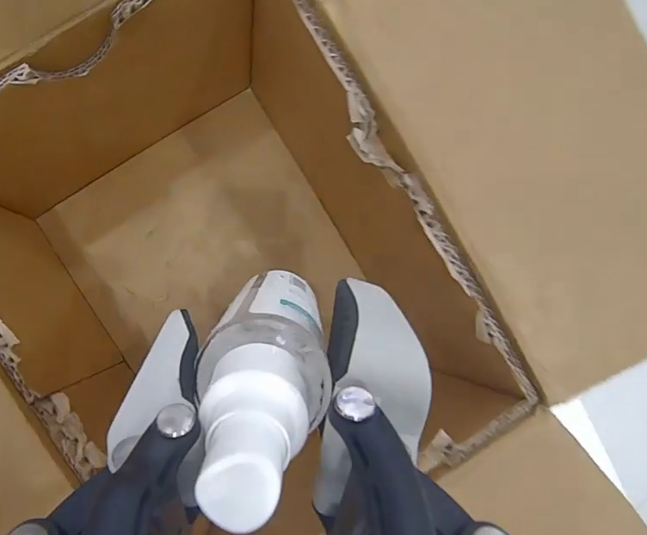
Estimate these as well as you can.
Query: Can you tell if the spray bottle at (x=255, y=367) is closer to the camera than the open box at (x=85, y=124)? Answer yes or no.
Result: yes
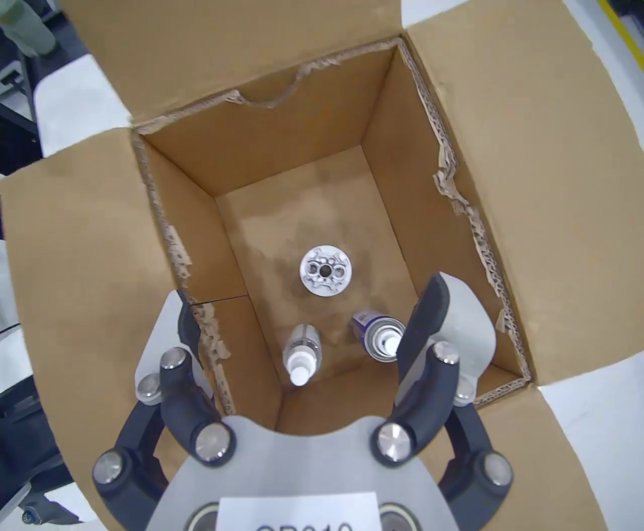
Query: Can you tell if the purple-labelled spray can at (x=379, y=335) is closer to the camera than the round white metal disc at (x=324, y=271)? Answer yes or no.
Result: yes
